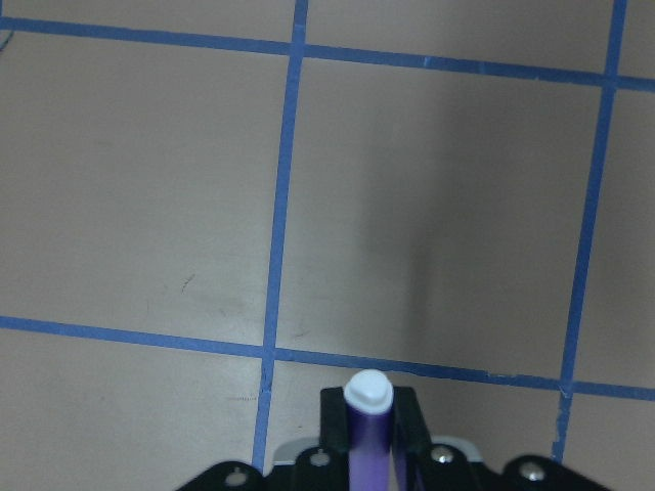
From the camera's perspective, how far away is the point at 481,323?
378mm

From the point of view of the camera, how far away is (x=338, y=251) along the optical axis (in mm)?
377

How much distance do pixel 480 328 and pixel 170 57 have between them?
32.6 centimetres

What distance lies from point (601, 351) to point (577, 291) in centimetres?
5.3

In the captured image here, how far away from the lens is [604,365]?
0.378 meters

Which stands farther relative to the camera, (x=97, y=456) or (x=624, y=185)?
(x=97, y=456)

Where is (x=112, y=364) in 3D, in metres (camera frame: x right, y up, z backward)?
(-0.181, -0.099, -0.390)

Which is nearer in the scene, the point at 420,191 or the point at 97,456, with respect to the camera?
the point at 420,191

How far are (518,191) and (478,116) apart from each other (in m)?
0.067

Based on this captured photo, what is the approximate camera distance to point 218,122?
0.373 meters

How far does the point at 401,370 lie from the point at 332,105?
0.218 metres

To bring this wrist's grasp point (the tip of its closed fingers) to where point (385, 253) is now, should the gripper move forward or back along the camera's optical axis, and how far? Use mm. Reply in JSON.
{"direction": "forward", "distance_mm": 216}

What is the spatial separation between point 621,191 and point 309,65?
10.30 inches

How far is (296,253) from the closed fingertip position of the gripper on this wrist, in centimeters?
22.8

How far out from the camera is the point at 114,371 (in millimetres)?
390

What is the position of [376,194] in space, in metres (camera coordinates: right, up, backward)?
(0.035, 0.039, -0.373)

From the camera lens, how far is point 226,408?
0.390 m

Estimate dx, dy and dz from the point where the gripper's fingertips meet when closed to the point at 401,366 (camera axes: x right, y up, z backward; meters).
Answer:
(0.044, -0.040, -0.221)

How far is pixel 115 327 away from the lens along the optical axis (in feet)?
1.272

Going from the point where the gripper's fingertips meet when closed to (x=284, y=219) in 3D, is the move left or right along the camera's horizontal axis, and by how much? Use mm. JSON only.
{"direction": "left", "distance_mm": 50}

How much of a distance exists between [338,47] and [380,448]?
0.304 meters

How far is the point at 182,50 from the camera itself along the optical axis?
0.370 meters

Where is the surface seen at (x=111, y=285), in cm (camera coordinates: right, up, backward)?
(-18.0, -3.4, -38.5)

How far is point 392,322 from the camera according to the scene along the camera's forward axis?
380 millimetres
